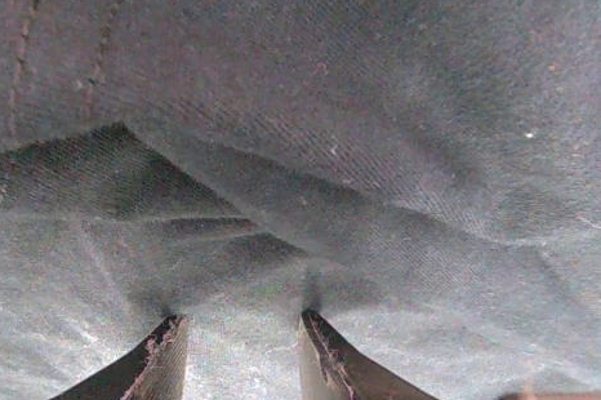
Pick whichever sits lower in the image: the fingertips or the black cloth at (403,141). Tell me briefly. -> The fingertips are lower in the image.
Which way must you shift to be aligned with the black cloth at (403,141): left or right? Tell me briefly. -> That's right.
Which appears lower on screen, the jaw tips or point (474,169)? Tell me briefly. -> In the image, the jaw tips appear lower than point (474,169).
